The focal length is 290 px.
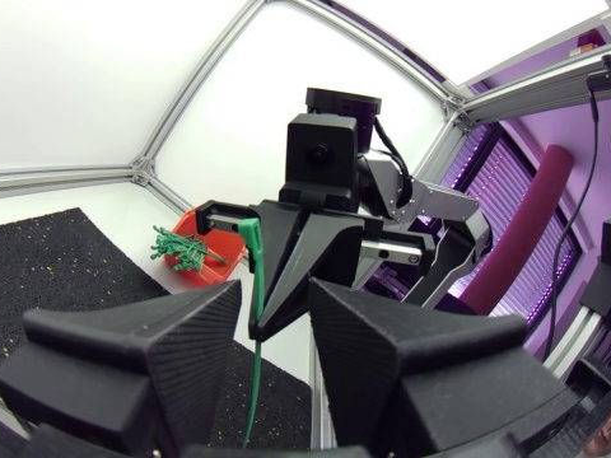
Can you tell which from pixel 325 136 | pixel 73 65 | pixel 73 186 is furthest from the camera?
pixel 73 186

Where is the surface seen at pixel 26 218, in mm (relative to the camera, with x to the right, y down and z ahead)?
(-475, -7, 321)

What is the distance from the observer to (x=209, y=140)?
2.612 feet

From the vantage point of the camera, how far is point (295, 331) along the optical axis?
68.8cm

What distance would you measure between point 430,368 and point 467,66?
782 millimetres

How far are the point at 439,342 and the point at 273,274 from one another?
0.099 metres

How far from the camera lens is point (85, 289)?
0.326 meters

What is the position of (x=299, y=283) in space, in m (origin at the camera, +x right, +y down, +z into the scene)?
(-0.002, 0.024, 0.128)

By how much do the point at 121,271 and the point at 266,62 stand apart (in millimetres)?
686

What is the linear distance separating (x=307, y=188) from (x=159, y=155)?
2.609 feet

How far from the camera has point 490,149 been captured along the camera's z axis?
226.9cm

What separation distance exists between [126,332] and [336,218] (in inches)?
5.26

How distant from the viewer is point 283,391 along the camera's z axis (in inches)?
17.62

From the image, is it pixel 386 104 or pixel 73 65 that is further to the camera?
pixel 386 104

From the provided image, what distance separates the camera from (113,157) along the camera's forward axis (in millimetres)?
650

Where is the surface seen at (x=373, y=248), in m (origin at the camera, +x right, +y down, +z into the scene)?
(0.043, 0.013, 0.177)

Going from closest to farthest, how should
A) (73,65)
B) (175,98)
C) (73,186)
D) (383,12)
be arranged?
1. (73,65)
2. (73,186)
3. (383,12)
4. (175,98)

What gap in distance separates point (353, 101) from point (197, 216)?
15.4cm

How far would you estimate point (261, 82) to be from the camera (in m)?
0.758

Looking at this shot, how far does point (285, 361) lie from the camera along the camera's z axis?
1.803 ft

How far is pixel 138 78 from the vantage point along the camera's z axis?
1.743ft

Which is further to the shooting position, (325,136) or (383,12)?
(383,12)

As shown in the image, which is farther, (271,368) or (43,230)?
(271,368)
